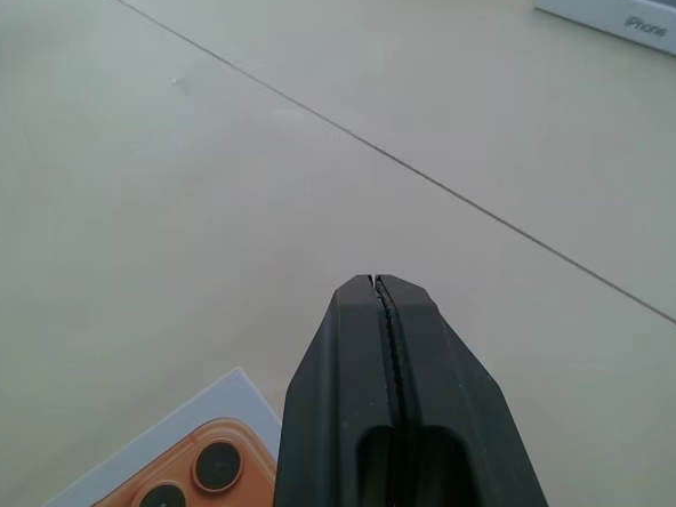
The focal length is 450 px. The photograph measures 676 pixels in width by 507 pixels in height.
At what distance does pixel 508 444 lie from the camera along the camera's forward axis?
59mm

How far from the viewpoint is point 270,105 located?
11.10 inches

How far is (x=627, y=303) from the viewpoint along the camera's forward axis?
0.639 ft

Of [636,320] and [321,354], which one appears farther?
[636,320]

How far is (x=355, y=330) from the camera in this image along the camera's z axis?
7.0 centimetres

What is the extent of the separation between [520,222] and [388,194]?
6.5cm

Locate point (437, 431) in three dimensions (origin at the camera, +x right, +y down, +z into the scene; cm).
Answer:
(1.3, 2.3, 5.7)

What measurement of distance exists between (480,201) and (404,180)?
39 mm

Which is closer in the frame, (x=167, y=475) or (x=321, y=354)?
(x=321, y=354)

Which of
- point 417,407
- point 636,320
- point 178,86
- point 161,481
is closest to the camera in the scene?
point 417,407

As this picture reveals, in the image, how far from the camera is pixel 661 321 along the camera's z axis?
191 mm

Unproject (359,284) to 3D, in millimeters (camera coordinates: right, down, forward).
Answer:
(4, 6, 86)

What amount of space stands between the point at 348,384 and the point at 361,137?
210 mm

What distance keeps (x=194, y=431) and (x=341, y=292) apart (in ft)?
0.32

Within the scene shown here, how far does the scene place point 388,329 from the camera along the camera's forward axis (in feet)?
0.24

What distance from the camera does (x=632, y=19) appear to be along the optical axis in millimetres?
286

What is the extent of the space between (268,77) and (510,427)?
281mm

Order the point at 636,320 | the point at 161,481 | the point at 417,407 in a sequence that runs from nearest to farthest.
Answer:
the point at 417,407 → the point at 161,481 → the point at 636,320

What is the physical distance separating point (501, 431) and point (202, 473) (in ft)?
0.36

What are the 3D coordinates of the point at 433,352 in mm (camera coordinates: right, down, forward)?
(14, 15, 67)

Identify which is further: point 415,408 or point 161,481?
point 161,481

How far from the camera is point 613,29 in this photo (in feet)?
0.96

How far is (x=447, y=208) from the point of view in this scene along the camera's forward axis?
8.84 inches
